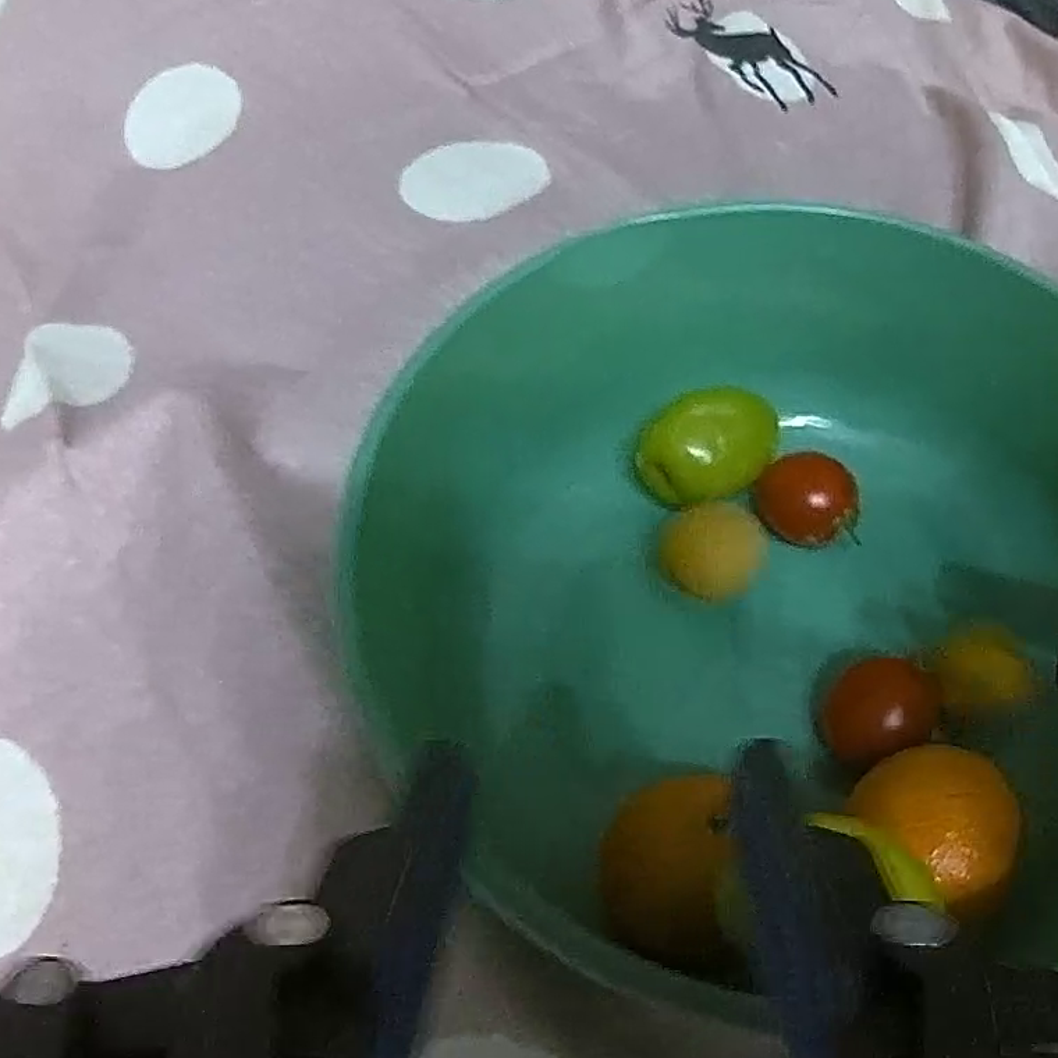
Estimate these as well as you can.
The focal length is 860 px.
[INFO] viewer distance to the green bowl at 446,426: 20.4 centimetres.
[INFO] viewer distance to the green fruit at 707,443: 24.3 centimetres.
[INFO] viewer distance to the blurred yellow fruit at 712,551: 23.3 centimetres.
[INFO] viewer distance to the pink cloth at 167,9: 37.6 centimetres.
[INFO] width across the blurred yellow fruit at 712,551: 3.1 centimetres.
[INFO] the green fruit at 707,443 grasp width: 4.5 centimetres.
